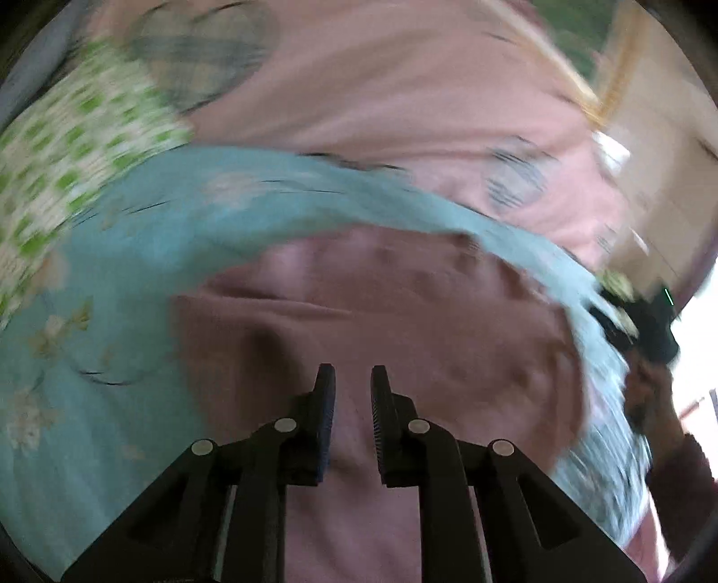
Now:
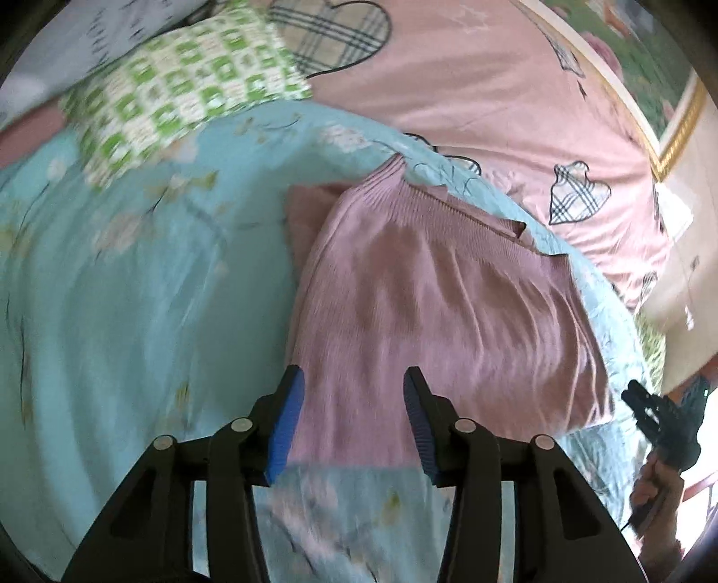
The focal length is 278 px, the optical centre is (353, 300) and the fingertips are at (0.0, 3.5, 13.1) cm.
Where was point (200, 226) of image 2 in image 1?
[91, 392]
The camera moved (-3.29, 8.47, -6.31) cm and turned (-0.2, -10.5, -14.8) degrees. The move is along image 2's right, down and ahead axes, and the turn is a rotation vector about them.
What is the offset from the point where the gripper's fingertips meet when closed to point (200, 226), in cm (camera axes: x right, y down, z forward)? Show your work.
In image 1: (91, 392)
Lens distortion: too large to triangulate
Estimated depth ≈ 21.6 cm
Right of the camera ≈ -13.7 cm
Down from the camera ≈ -6.7 cm
From the fingertips = (right, down, depth) - fingertips = (-13.7, -6.7, 21.6) - (0.0, 3.5, 13.1) = (-13.7, -10.2, 8.5) cm
Between the fingers? no
